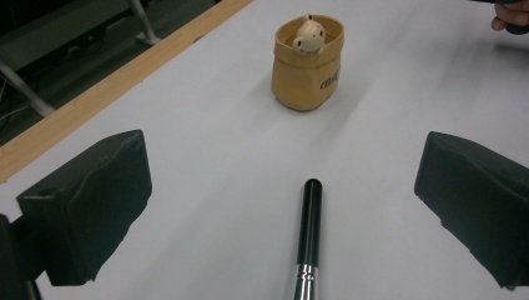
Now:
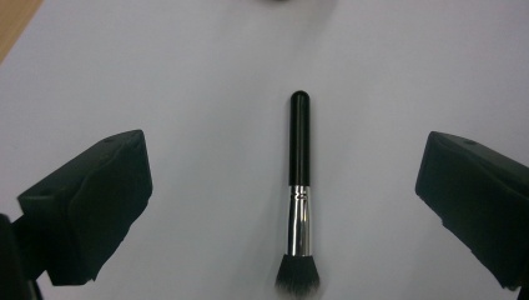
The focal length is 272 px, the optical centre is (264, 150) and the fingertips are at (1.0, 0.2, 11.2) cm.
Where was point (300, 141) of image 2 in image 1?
[311, 222]
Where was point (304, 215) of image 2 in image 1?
[310, 295]
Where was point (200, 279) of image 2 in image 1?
out of view
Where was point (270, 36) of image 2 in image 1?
[291, 136]
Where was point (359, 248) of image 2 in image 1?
out of view
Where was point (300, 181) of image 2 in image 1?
[308, 260]
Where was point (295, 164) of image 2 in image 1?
[304, 243]
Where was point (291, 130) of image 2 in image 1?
[303, 212]
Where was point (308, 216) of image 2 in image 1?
[315, 297]
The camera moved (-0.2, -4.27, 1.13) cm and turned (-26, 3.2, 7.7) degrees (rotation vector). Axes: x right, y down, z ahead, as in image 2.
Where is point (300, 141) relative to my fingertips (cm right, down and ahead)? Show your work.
Match in image 1: (311, 222)
Lens distortion: small
Corrected for the turn = (311, 222) rotated by (26, -3.2, -7.7) degrees = (296, 91)
Parallax in y = 91 - 141 = -50 px
Pixels from centre = 91 - 150 = -59 px
Depth = (focal length · move down - pixels from centre · move ahead) / parallax = (272 · (-4.27) - (-59) · 1.13) / (-50) = (-1161.44 - (-66.67)) / (-50) = -1094.77 / (-50) = 21.9 cm
Right of the camera = (x - centre x) · depth / focal length = (300 - 264) · 21.9 / 272 = 2.9 cm
Down from the camera = (y - centre y) · depth / focal length = (141 - 150) · 21.9 / 272 = -0.7 cm
Offset = (right, down, depth) - fingertips = (2.9, -0.7, 21.9) - (1.0, 0.2, 11.2) = (1.9, -0.9, 10.7) cm
Would closing now pinch that exact spot? no
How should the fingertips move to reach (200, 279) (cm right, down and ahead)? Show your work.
Match in image 1: out of view, so can't triangulate
Estimated depth ≈ 21.6 cm
Right of the camera = (x - centre x) · depth / focal length = (200 - 264) · 21.6 / 272 = -5.1 cm
Down from the camera = (y - centre y) · depth / focal length = (279 - 150) · 21.6 / 272 = 10.2 cm
Offset = (right, down, depth) - fingertips = (-5.1, 10.2, 21.6) - (1.0, 0.2, 11.2) = (-6.1, 10.0, 10.4) cm
Would closing now pinch that exact spot? no
